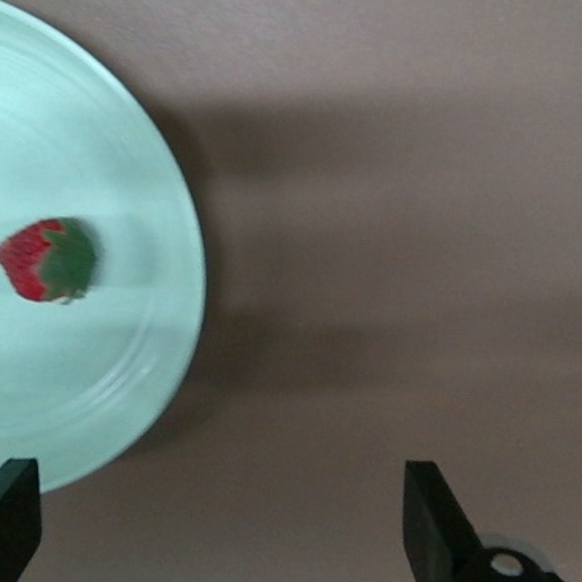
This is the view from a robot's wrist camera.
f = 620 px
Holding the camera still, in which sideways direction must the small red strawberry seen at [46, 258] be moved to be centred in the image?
right
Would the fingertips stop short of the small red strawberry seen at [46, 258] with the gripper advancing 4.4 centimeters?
Yes.
